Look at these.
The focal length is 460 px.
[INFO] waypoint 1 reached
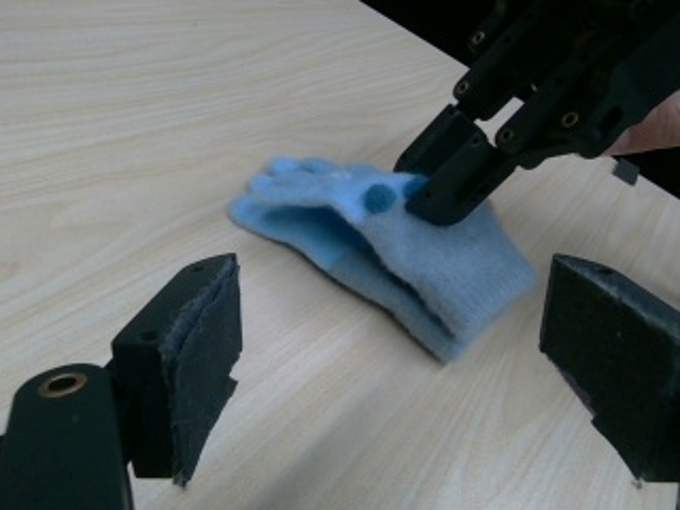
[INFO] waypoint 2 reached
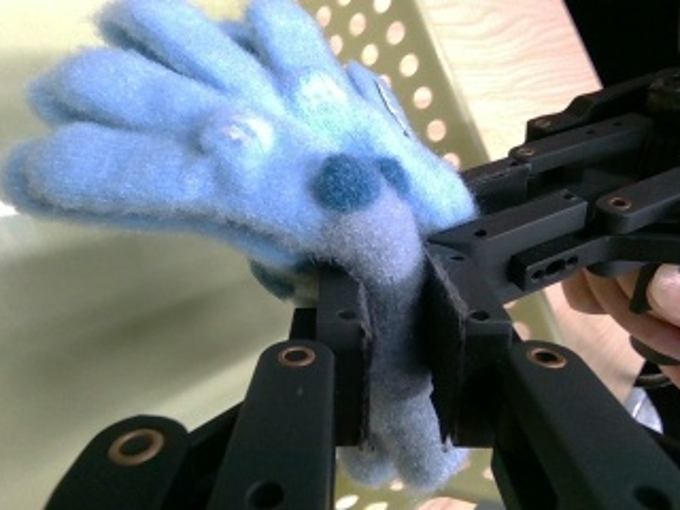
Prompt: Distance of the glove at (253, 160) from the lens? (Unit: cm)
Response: 9.8

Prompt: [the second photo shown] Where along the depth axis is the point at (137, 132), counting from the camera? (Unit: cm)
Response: 8.5

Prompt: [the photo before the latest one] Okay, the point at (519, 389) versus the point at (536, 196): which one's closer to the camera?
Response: point at (519, 389)

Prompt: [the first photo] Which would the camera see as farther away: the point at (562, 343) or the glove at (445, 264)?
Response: glove at (445, 264)

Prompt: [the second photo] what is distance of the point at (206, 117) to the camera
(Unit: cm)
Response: 8.4

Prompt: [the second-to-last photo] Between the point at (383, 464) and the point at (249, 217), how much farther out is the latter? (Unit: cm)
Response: 5.6

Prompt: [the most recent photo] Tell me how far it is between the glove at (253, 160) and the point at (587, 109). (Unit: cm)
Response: 12.0

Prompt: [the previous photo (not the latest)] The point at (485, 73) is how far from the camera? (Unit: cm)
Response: 18.3

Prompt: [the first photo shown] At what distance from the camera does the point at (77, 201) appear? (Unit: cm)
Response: 19.2

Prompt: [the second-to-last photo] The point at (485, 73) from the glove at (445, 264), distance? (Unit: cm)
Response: 7.9

